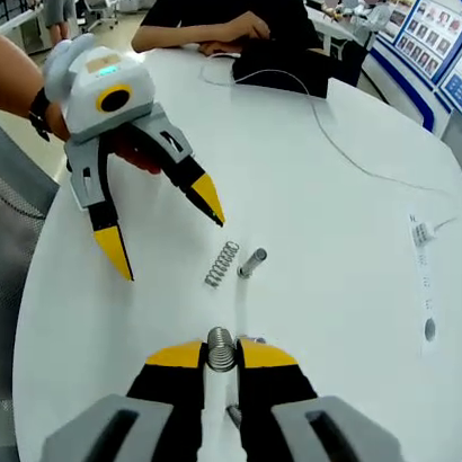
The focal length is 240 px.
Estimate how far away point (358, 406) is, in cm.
20.3
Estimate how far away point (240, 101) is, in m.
0.40
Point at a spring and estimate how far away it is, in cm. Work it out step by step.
Position in the image: (219, 269)
Edges: (210, 284), (235, 242)
Size in the image = √((235 − 210)² + (284 − 242)²) = 49 px
Actual size ≈ 5.5 cm
Depth = focal length × actual size / size in the image = 240 × 5.5 / 49 = 26.9 cm
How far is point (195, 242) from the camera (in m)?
0.27
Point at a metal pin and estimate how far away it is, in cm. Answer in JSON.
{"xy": [258, 256], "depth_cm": 20.8}
